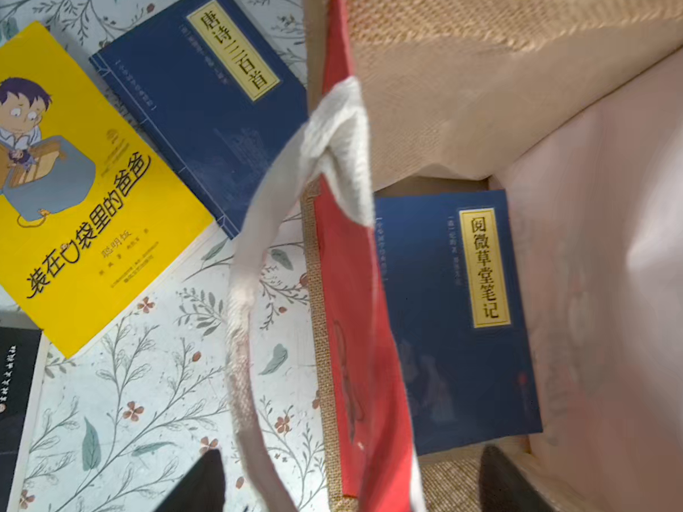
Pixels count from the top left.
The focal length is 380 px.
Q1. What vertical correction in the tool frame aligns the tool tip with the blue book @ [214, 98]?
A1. 1.9 inches up

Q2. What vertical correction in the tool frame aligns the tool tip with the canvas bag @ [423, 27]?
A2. 3.6 inches up

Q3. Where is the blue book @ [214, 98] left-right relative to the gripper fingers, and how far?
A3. 4.5 inches to the left

